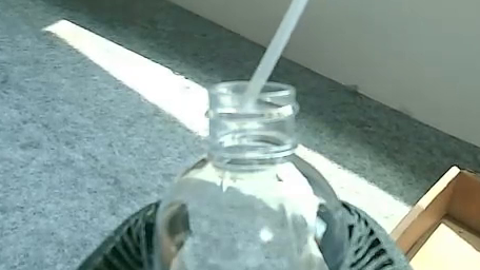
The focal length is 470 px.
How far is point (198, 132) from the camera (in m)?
0.399
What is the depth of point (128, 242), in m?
0.104
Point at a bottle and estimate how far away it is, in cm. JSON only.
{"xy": [251, 233], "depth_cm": 10.3}
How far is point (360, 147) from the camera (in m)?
0.427
